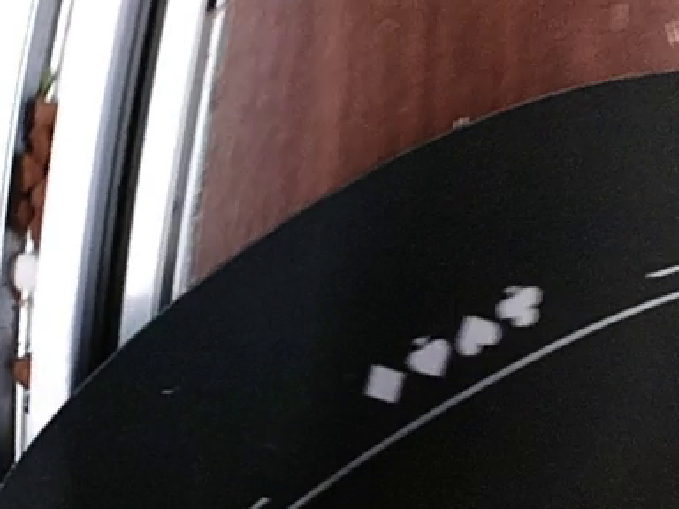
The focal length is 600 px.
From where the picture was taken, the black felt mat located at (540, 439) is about 12.8 centimetres away.
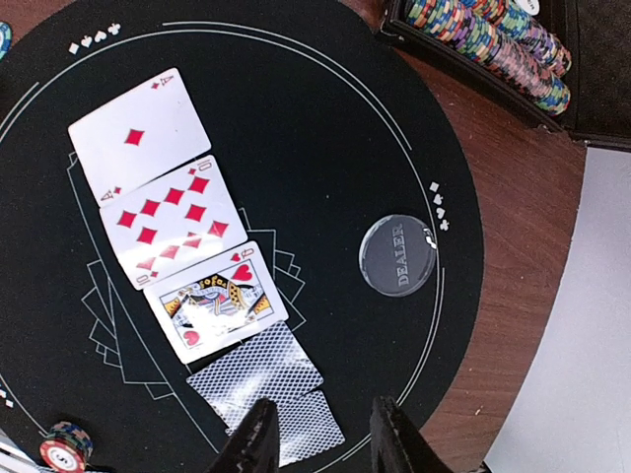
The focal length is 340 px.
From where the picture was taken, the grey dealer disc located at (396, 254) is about 24.1 centimetres away.
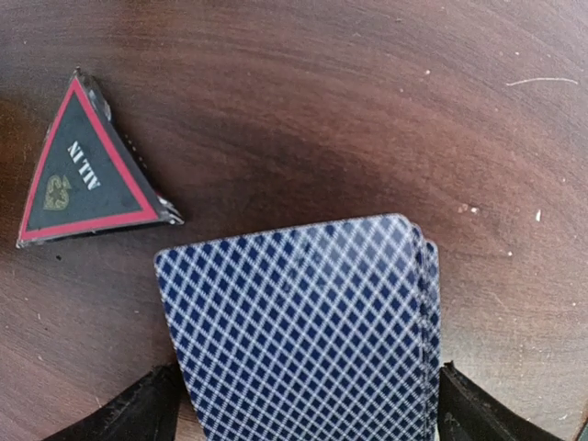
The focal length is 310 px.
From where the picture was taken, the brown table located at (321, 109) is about 9.3 centimetres away.
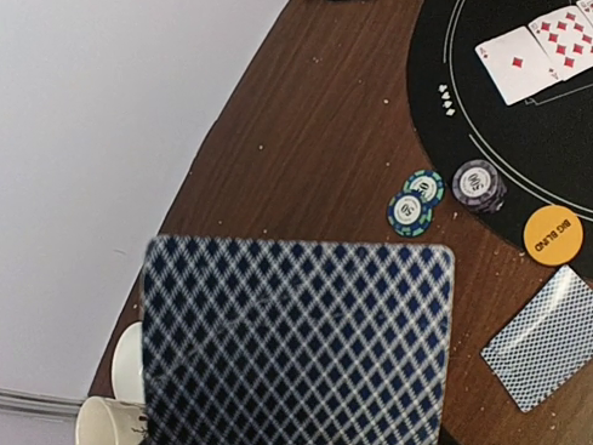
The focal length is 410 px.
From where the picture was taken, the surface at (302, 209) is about 44.7 centimetres away.
